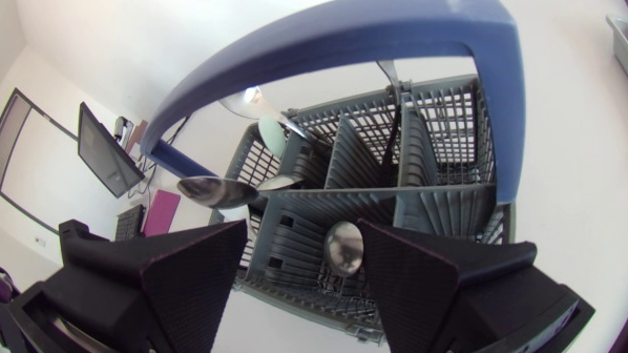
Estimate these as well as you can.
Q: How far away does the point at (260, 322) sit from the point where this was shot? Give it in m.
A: Close to 0.260 meters.
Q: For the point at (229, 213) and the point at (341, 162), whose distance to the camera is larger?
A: Farther: the point at (229, 213)
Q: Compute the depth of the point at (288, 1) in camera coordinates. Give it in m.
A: It's 0.549 meters away.
